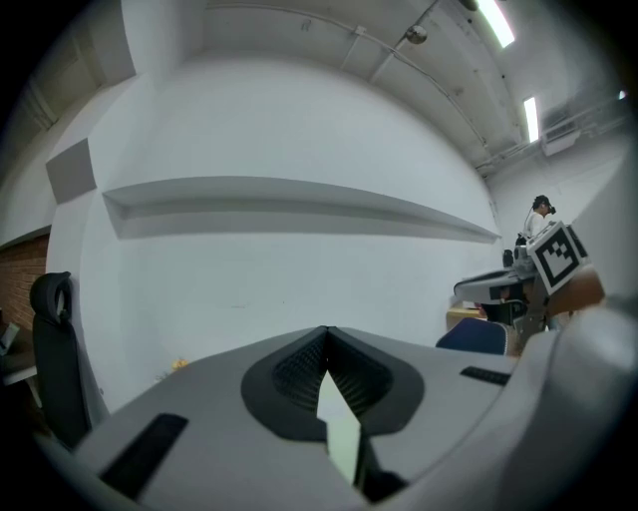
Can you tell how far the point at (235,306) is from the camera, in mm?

around 496 mm

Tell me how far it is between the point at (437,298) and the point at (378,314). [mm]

around 600 mm

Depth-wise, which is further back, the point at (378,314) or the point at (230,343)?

the point at (378,314)

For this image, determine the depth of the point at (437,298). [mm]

around 927 mm

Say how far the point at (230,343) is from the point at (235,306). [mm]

around 144 mm

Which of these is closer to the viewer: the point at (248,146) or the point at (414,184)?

the point at (248,146)

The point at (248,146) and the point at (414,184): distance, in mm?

around 862 mm

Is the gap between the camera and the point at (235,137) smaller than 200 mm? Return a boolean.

false

